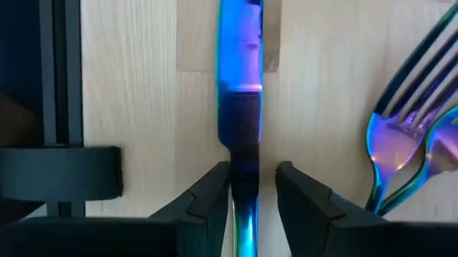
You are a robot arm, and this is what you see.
depth from camera for the knife @ (x=240, y=107)
Use inches. Tell me briefly. Roughly 3.6 inches.
In the gripper's own frame, where vertically is the knife @ (x=240, y=107) compared with the gripper's line of pointing? Use inches. Tell me briefly. Looks like 1.3 inches up.
